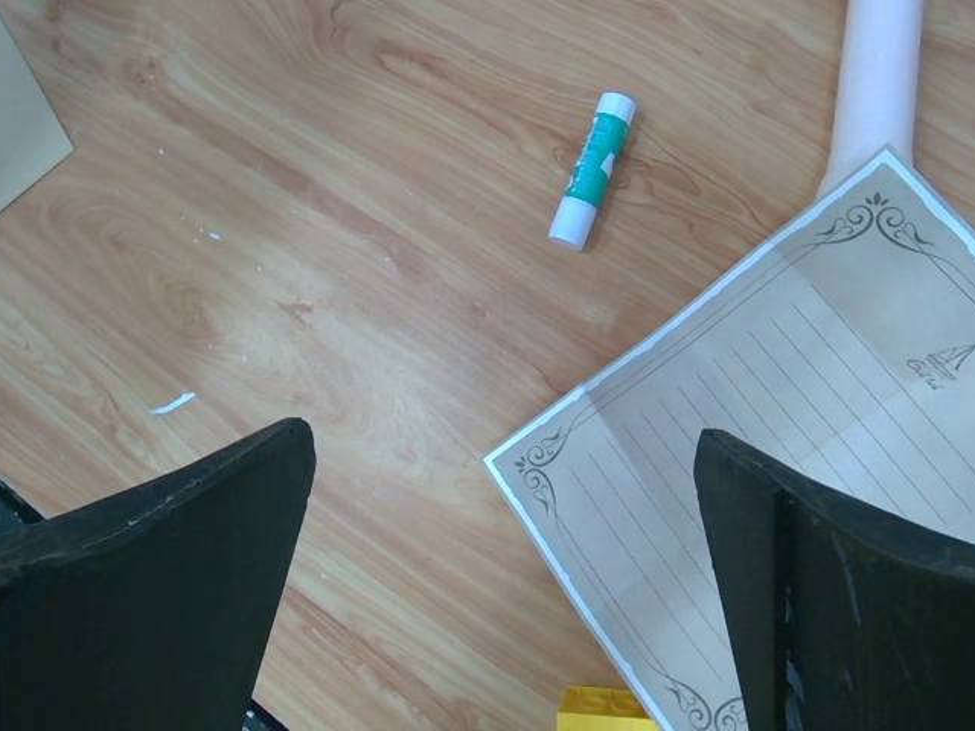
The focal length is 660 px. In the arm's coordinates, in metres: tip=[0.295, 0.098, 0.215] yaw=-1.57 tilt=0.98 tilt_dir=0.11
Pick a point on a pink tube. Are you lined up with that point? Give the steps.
Pink tube: pixel (858, 110)
Spot straight below the gripper: (580, 430)
Offset right in the picture ≈ 0.134 m
Offset up in the picture ≈ 0.149 m
Picture right, in the arm's axes = (cos(yaw), sin(yaw)) = (cos(-1.57), sin(-1.57)) = (0.001, -1.000)
Picture up, in the arm's axes = (-sin(yaw), cos(yaw)) = (1.000, 0.001)
Move = offset right * picture right + offset up * picture up = 0.134 * (0.001, -1.000) + 0.149 * (1.000, 0.001) = (0.149, -0.134) m
Goal = tip + move = (0.295, 0.098) + (0.149, -0.134) = (0.444, -0.036) m
Length of the move = sqrt(0.149^2 + (-0.134)^2) = 0.200 m
Lined up (within 0.02 m)? 0.200 >= 0.02, so no
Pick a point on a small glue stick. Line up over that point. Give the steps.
Small glue stick: pixel (616, 110)
Spot straight below the gripper: (580, 430)
Offset right in the picture ≈ 0.021 m
Offset up in the picture ≈ 0.166 m
Picture right, in the arm's axes = (cos(yaw), sin(yaw)) = (cos(-1.57), sin(-1.57)) = (0.001, -1.000)
Picture up, in the arm's axes = (-sin(yaw), cos(yaw)) = (1.000, 0.001)
Move = offset right * picture right + offset up * picture up = 0.021 * (0.001, -1.000) + 0.166 * (1.000, 0.001) = (0.166, -0.021) m
Goal = tip + move = (0.295, 0.098) + (0.166, -0.021) = (0.461, 0.077) m
Length of the move = sqrt(0.166^2 + (-0.021)^2) = 0.167 m
Already lined up (within 0.02 m)? 0.167 >= 0.02, so no
